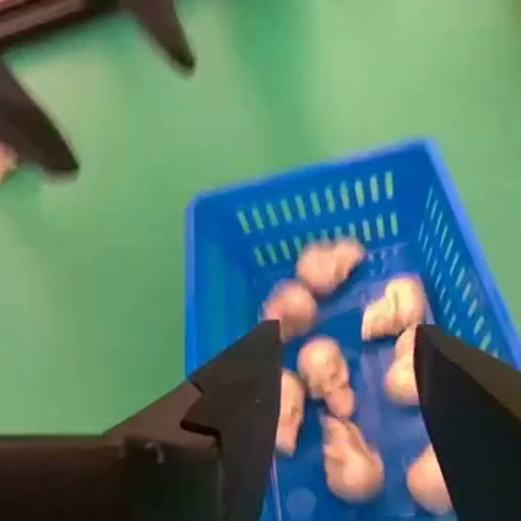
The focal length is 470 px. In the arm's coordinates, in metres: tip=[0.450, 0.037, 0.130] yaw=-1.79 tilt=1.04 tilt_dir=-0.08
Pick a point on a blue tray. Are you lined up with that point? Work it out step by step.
Blue tray: pixel (378, 197)
Where the gripper would land if lowered vertically: (392, 460)
Gap right in the image ≈ 0.010 m, after correcting for the viewing angle (in raw pixels, the point is left of the landing spot)
Gap up in the image ≈ 0.104 m
Image right, in the arm's axes = (cos(yaw), sin(yaw)) = (cos(-1.79), sin(-1.79)) = (-0.217, -0.976)
Image up, in the arm's axes = (-sin(yaw), cos(yaw)) = (0.976, -0.217)
Move = gap right * image right + gap up * image up = 0.010 * (-0.217, -0.976) + 0.104 * (0.976, -0.217) = (0.099, -0.032) m
Goal = tip + move = (0.450, 0.037) + (0.099, -0.032) = (0.549, 0.005) m
Distance to move = sqrt(0.099^2 + (-0.032)^2) = 0.104 m
Lined up (within 0.02 m)? 0.104 >= 0.02, so no
